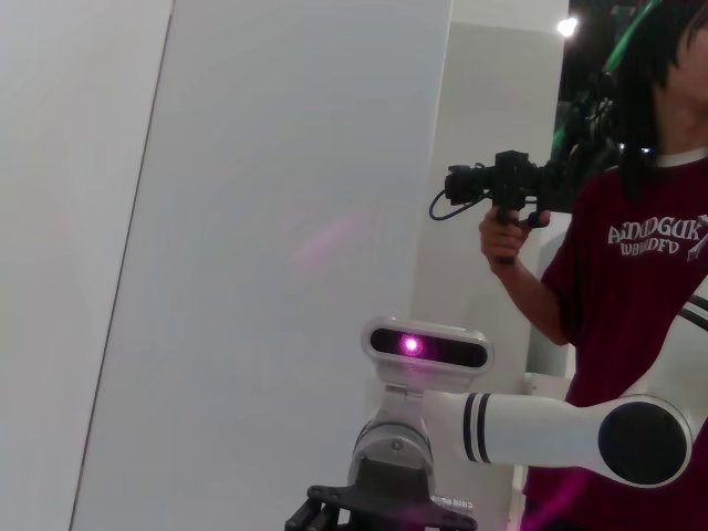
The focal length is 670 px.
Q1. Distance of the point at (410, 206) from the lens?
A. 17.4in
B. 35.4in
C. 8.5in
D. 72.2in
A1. B. 35.4in

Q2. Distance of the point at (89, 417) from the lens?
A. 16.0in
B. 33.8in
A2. B. 33.8in

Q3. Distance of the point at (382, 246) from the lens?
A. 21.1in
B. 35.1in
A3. B. 35.1in

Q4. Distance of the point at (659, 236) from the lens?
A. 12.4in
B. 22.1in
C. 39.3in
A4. C. 39.3in

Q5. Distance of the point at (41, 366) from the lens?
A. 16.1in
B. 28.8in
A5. B. 28.8in

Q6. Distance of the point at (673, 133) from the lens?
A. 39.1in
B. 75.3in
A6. A. 39.1in

